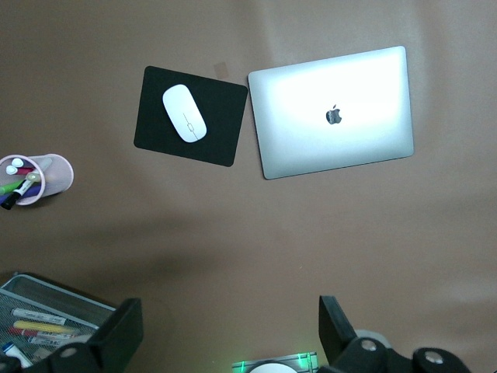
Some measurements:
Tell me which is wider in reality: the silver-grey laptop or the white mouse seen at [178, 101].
The silver-grey laptop.
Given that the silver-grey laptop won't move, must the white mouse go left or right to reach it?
Right.
